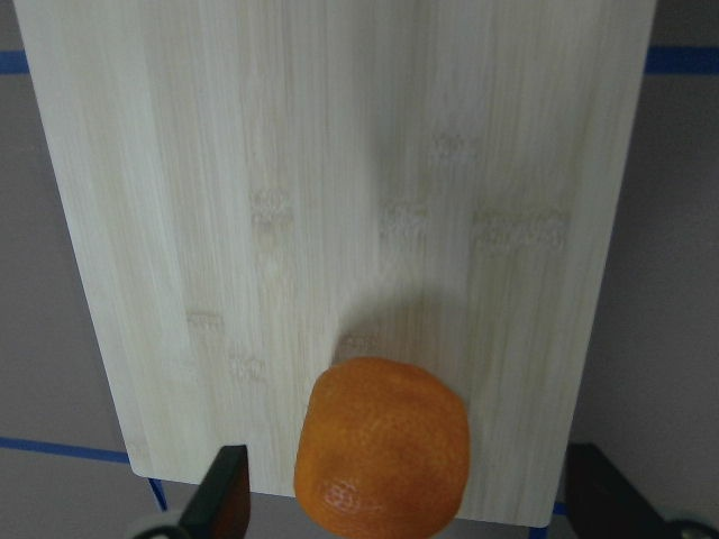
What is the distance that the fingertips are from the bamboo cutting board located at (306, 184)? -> 11.4 centimetres
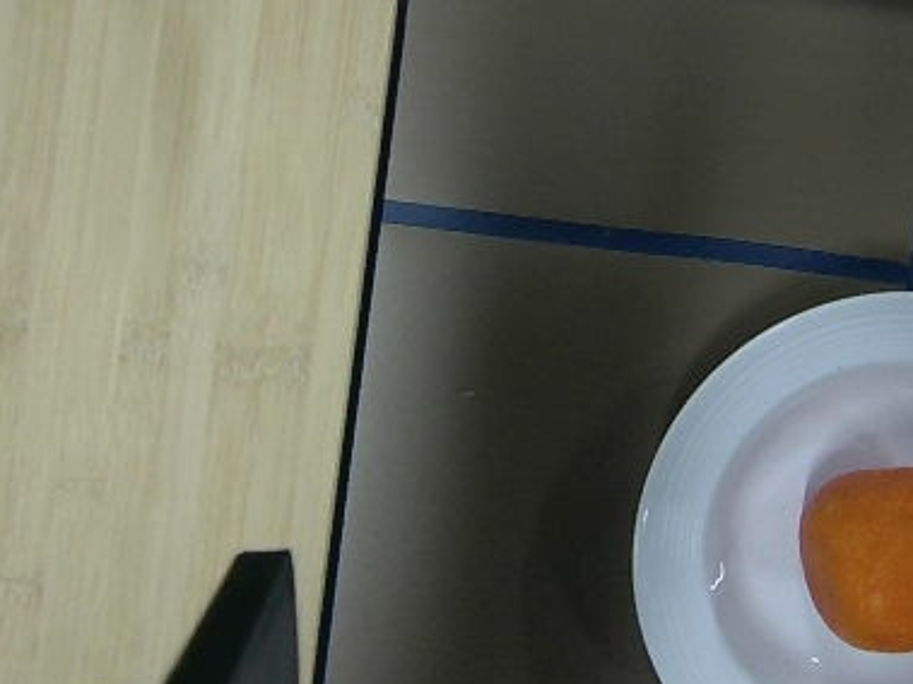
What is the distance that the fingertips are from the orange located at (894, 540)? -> 30.9 centimetres
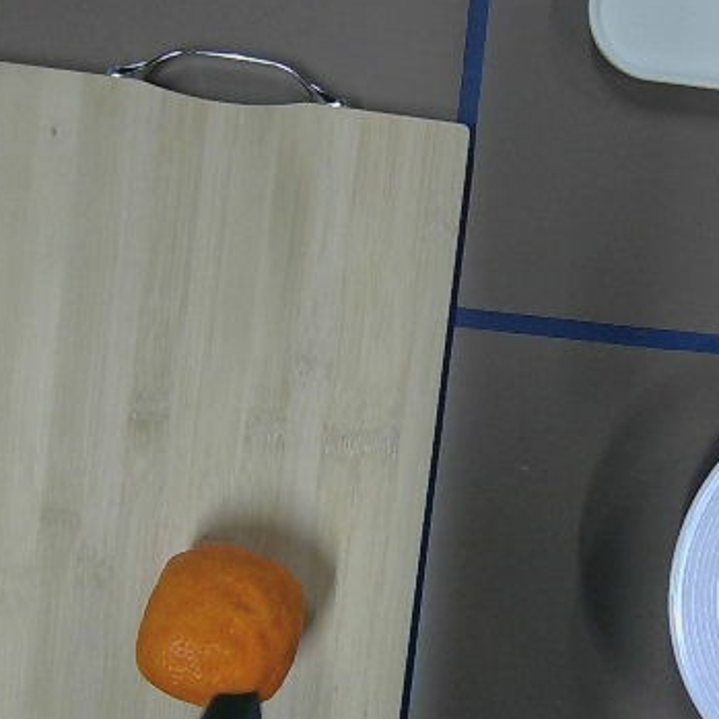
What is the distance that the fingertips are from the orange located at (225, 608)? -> 29.6 centimetres
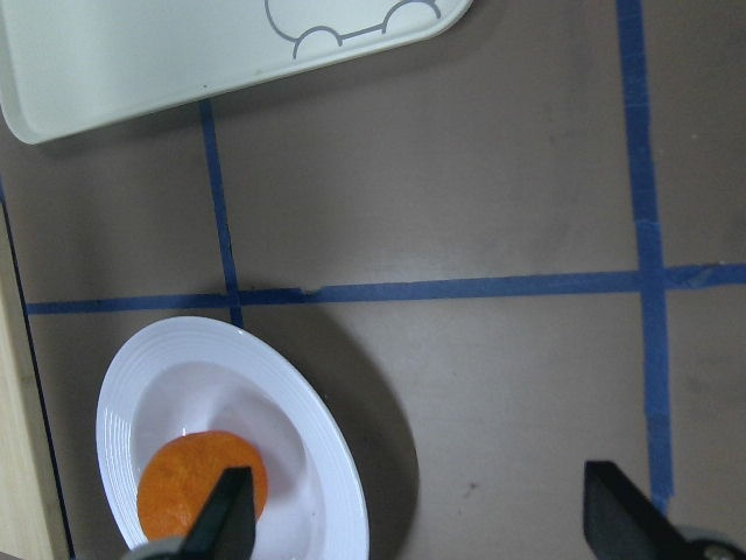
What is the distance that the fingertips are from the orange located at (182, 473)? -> 20.4 centimetres
